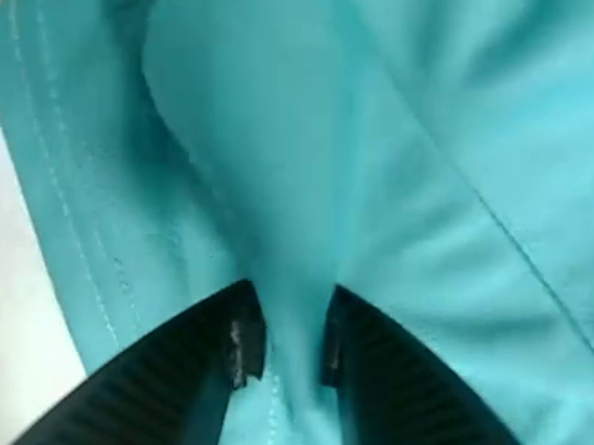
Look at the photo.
> Which is the more faraway one, the spot at pixel (59, 22) or the spot at pixel (3, 410)?
spot at pixel (3, 410)
> Give the depth of the spot at pixel (449, 6) relative to the camera. Answer in cm. Just the number.
11
> I'd like to know the distance between the spot at pixel (528, 181) and the spot at pixel (3, 410). Answer in cm. Just the number.
13
> I need the actual distance from the spot at pixel (449, 6) to the spot at pixel (118, 151), not the on-screen one. Answer in cm. Just the number.
7
> Tell me the distance from the camera to the spot at pixel (118, 151). Answer in cm. Just the number.
12
